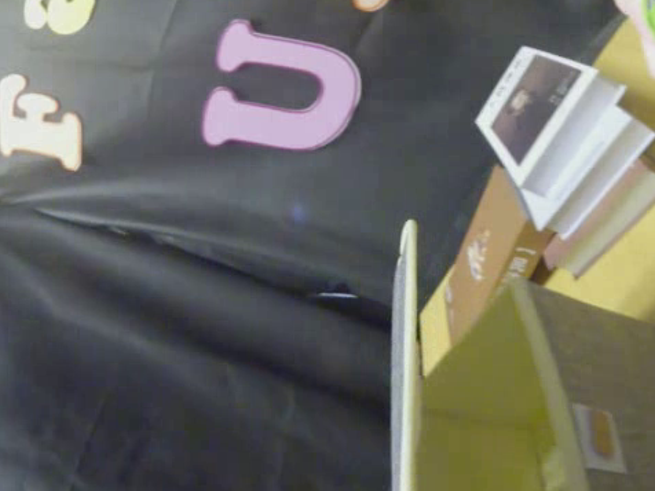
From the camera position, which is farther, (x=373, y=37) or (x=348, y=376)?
(x=348, y=376)

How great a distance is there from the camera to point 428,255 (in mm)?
1066

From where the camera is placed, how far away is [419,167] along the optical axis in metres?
0.940

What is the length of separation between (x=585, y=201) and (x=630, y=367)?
248 millimetres

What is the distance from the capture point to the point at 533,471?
362 millimetres

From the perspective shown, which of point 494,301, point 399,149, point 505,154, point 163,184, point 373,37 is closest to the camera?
point 494,301

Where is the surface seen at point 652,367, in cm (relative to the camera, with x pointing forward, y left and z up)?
(23.4, -21.7, -8.4)

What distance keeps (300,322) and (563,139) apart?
30.86 inches

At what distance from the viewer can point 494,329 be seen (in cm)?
31.0

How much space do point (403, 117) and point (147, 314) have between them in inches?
28.73

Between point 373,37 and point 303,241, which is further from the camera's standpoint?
point 303,241

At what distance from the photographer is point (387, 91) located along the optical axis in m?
0.844

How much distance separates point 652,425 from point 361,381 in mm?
838

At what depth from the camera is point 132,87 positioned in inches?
35.62

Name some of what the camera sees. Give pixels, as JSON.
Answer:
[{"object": "storage box lid", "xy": [405, 387]}]

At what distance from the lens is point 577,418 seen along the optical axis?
175 millimetres

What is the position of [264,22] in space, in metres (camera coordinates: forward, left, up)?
(0.780, 0.144, 0.510)

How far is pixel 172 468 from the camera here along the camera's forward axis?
0.700 metres
